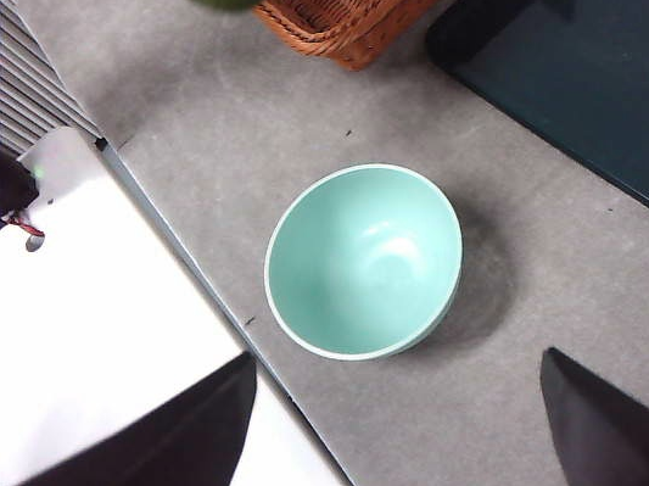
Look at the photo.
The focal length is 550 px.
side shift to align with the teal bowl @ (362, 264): left: 25 millimeters
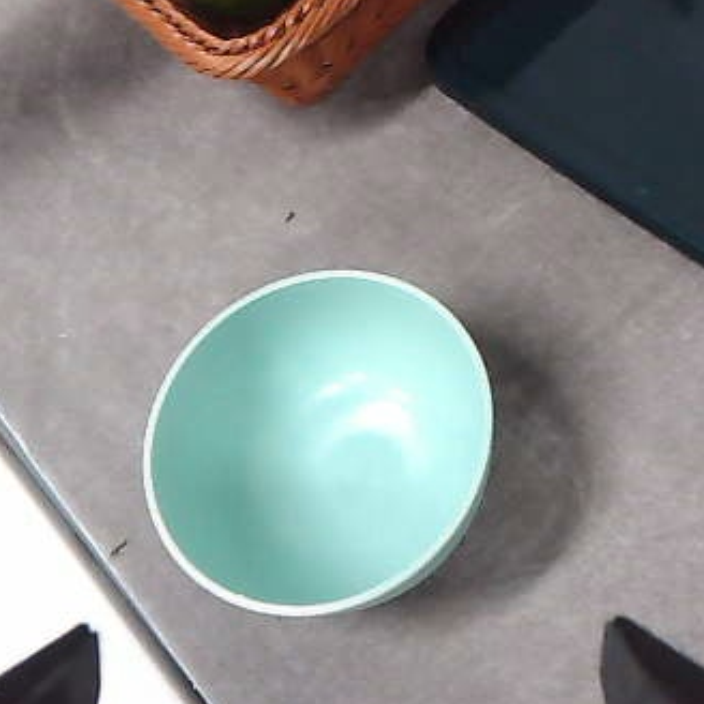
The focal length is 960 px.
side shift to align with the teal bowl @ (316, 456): left: 13 millimeters
